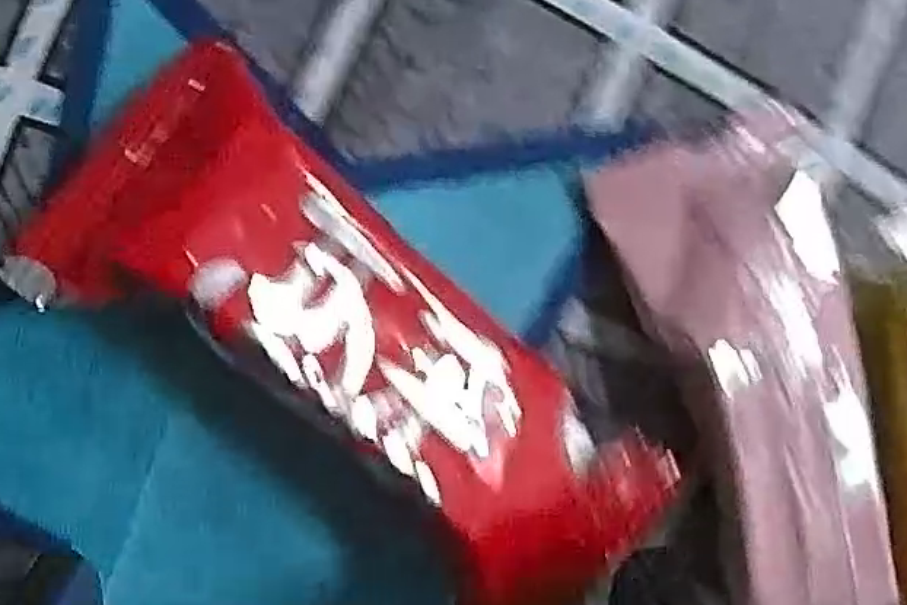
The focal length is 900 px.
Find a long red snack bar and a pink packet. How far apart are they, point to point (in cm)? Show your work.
Long red snack bar: pixel (193, 200), depth ≈ 10.7 cm
Pink packet: pixel (719, 232), depth ≈ 12.3 cm
Gap in the image plane ≈ 7.2 cm
Depth gap = 12.3 − 10.7 = 1.6 cm
Distance = √(gap in the image plane² + depth gap²) = √(7.2² + 1.6²) = 7.4 cm
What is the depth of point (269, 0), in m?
0.116
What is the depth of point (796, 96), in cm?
12.5
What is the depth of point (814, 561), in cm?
12.5
